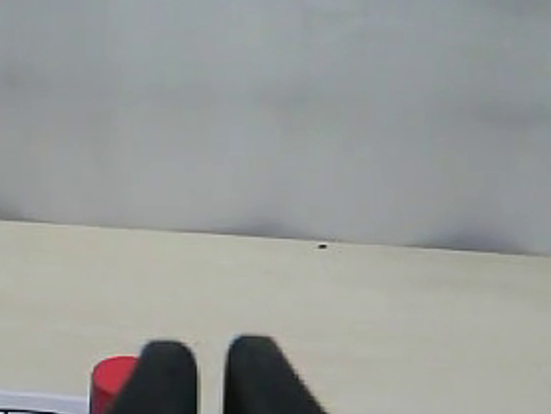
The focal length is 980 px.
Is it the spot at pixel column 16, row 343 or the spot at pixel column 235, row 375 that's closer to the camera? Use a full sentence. Between the spot at pixel column 16, row 343 and the spot at pixel column 235, row 375, the one that comes first in depth is the spot at pixel column 235, row 375.
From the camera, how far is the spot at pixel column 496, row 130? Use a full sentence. From the viewpoint of this photo, the spot at pixel column 496, row 130 is 73.9 centimeters away.
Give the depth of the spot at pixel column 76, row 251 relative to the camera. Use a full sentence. The camera sees the spot at pixel column 76, row 251 at a depth of 68.4 centimeters.
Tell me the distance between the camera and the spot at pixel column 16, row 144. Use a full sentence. The distance from the camera to the spot at pixel column 16, row 144 is 70.3 centimeters.
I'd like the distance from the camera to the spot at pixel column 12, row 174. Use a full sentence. The spot at pixel column 12, row 174 is at a depth of 71.2 centimeters.
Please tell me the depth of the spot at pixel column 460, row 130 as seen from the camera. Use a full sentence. Relative to the camera, the spot at pixel column 460, row 130 sits at a depth of 73.6 centimeters.
